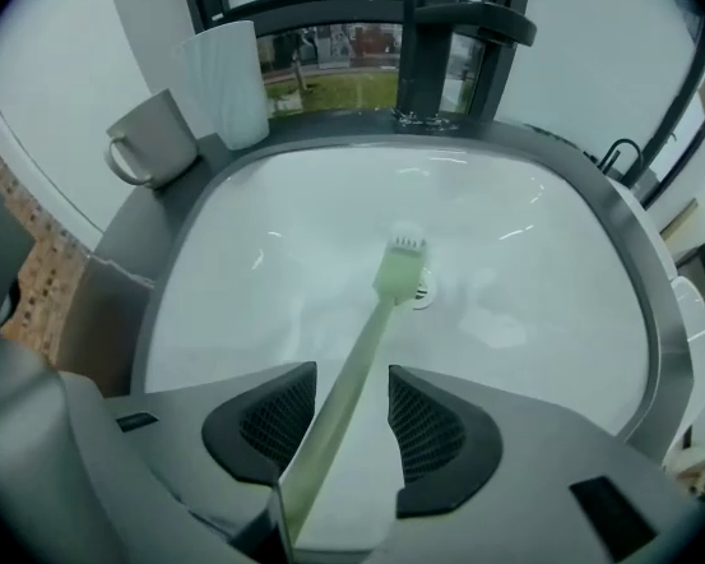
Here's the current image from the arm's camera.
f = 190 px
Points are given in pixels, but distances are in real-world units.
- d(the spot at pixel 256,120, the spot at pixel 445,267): 33 cm
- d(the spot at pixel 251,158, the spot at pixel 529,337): 47 cm
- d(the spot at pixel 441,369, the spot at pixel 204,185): 38 cm
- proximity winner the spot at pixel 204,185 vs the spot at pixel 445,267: the spot at pixel 204,185
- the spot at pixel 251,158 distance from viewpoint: 18 cm
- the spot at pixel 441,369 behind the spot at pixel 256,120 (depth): 9 cm
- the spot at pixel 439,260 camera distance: 29 cm
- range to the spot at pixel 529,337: 25 cm
